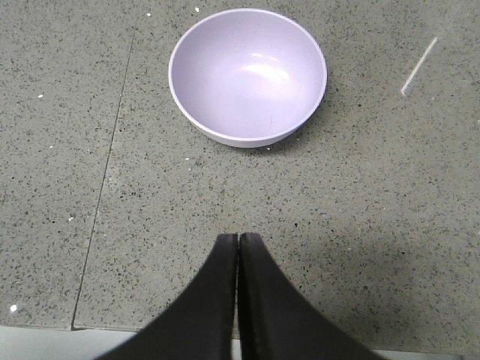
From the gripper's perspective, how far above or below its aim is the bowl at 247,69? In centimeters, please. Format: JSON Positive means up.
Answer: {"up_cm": 3.0}
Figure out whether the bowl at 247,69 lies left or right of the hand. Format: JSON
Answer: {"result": "right"}
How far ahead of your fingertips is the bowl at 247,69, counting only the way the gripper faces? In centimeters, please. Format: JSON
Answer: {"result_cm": 27.1}
